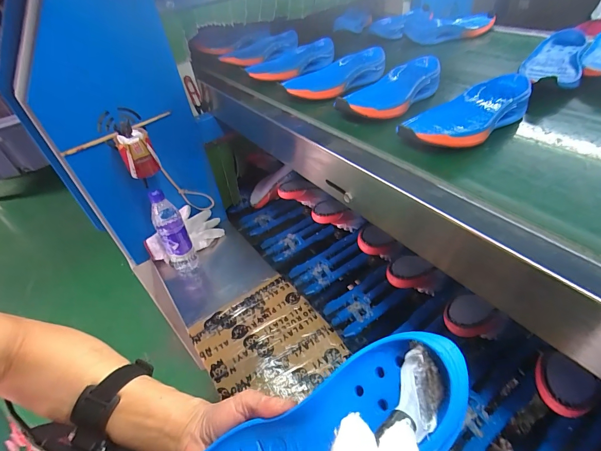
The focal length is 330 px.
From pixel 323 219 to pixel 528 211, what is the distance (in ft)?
1.69

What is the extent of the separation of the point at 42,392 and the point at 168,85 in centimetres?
67.5

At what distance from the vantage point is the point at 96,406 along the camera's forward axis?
0.970 feet

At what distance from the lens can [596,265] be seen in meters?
0.27

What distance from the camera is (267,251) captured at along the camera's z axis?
0.90 m

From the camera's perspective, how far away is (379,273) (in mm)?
821

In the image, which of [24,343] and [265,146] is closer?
[24,343]

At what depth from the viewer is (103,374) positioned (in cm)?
31.7

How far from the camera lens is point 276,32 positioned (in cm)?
85.5

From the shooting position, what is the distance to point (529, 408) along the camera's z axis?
987 millimetres

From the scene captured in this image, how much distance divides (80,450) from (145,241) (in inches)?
23.67

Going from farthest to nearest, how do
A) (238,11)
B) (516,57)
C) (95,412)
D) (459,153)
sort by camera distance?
1. (238,11)
2. (516,57)
3. (459,153)
4. (95,412)

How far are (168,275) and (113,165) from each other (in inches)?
12.41

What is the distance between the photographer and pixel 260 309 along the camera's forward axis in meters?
0.72

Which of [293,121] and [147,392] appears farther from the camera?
[293,121]

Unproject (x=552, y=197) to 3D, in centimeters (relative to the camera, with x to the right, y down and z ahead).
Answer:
(26.9, -3.0, 35.0)

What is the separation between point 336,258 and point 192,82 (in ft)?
1.80

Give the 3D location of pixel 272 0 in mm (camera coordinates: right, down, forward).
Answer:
(-64, -522, 761)

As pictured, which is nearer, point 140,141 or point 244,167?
point 140,141

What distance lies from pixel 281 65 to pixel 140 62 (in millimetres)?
328

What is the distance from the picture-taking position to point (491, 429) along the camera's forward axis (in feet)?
1.78

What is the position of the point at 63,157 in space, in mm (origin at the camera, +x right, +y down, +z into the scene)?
(-483, -137, 665)

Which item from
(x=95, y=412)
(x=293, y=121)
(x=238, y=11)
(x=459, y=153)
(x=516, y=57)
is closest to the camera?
(x=95, y=412)
